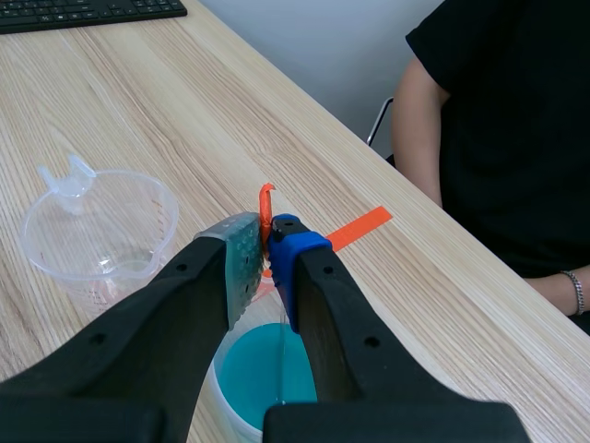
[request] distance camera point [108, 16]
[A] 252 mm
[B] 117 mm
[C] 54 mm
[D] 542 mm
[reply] [D] 542 mm
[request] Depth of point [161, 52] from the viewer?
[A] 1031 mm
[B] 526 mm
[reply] [B] 526 mm
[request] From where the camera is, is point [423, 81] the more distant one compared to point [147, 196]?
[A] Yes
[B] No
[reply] [A] Yes
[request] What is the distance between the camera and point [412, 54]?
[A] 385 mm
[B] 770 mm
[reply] [B] 770 mm
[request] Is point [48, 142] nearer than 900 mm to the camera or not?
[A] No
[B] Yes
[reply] [B] Yes
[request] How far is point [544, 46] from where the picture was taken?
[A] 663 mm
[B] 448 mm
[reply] [B] 448 mm
